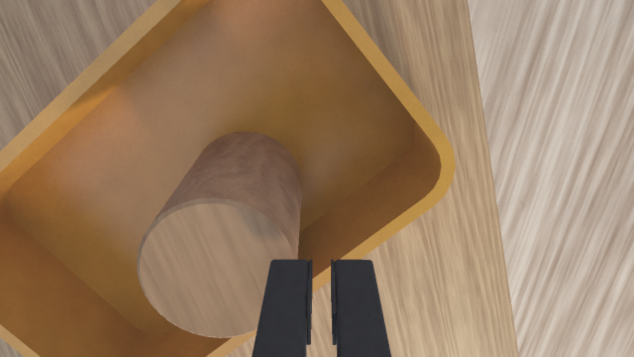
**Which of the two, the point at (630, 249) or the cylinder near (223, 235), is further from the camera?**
The point at (630, 249)

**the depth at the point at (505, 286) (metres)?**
0.249 metres

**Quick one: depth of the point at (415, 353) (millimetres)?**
262 millimetres

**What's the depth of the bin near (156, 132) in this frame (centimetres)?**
21.9 centimetres

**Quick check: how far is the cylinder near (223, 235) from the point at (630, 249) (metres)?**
0.199 metres

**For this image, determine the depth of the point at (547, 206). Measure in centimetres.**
23.5 centimetres

